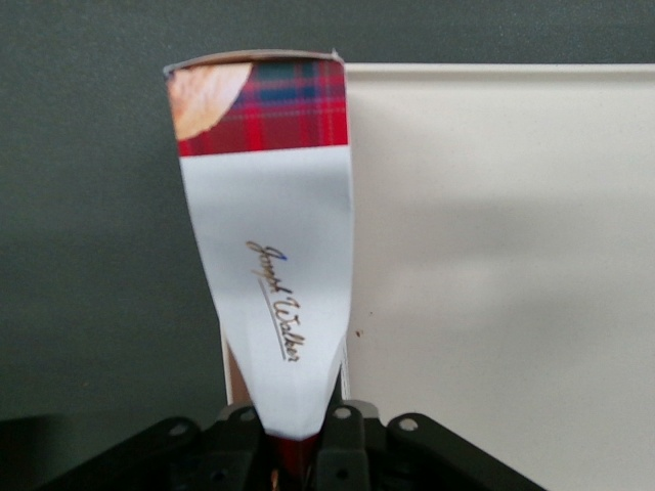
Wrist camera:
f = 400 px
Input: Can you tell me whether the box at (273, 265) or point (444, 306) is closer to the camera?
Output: The box at (273, 265) is closer to the camera.
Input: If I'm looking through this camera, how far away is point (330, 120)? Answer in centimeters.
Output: About 9 cm.
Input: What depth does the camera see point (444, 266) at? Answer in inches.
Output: About 8 in from the camera.
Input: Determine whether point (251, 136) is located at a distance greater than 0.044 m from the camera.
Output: yes
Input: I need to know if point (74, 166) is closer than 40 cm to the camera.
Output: yes
